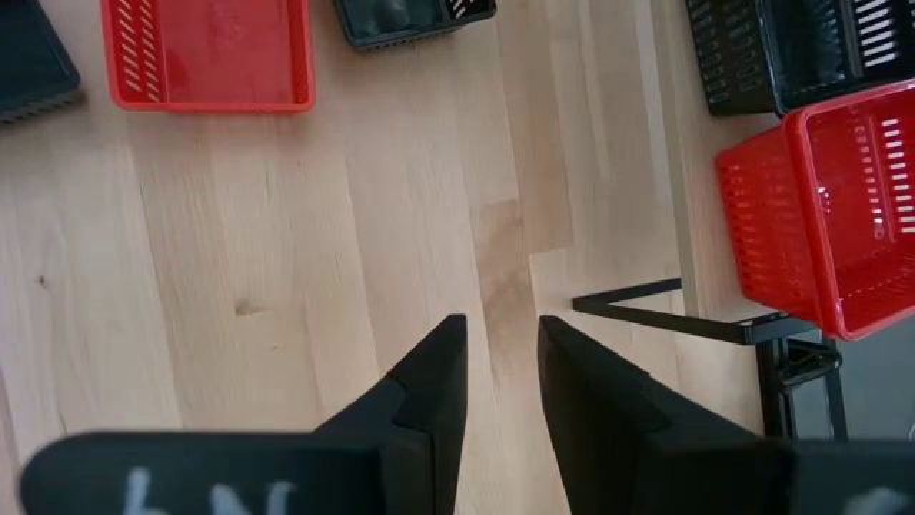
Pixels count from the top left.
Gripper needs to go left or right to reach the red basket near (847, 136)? Right.
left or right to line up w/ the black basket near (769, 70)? Right.
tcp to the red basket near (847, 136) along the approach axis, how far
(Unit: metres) 0.217m.
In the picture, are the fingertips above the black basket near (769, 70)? No.
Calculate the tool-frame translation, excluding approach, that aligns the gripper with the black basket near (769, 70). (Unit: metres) Right: 0.151m / up: 0.063m.
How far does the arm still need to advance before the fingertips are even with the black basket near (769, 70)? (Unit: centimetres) 16.0cm.
